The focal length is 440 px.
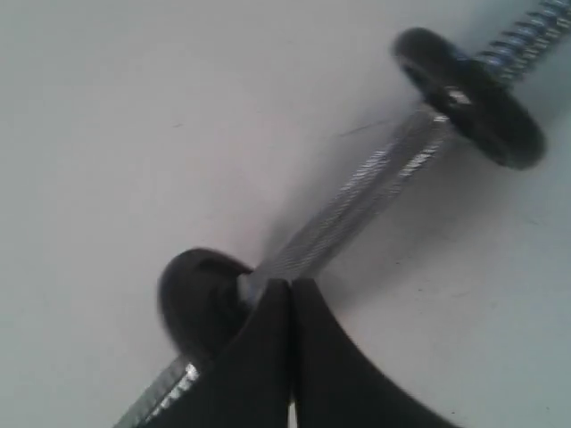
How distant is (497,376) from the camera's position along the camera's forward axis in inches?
8.90

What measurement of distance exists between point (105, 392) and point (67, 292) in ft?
0.245

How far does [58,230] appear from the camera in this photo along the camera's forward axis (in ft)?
1.070

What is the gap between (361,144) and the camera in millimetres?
267

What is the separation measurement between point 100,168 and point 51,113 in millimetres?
67

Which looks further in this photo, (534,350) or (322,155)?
(322,155)

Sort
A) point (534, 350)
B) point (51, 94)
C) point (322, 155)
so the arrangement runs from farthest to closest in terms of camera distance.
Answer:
point (51, 94) → point (322, 155) → point (534, 350)

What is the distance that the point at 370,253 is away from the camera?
252 millimetres

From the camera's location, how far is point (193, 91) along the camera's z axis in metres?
0.314

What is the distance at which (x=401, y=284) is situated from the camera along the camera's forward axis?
9.71 inches

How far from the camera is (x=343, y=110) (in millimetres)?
276

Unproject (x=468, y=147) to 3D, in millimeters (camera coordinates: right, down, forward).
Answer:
(104, -26, 248)

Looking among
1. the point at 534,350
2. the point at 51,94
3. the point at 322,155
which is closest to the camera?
the point at 534,350

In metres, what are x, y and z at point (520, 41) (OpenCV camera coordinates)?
(0.102, -0.066, 0.192)

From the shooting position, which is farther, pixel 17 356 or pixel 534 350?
pixel 17 356

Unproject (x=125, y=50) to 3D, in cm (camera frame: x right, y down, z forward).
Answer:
(-12.1, -11.0, 33.7)

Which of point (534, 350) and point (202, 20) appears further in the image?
point (202, 20)

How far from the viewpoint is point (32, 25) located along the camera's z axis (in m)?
0.368

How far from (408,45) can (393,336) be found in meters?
0.156

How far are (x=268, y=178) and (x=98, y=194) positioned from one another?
5.15 inches

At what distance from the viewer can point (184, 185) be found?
0.995 ft

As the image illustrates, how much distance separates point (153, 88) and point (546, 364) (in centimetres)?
29.5

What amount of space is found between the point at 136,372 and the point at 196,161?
14.4 cm
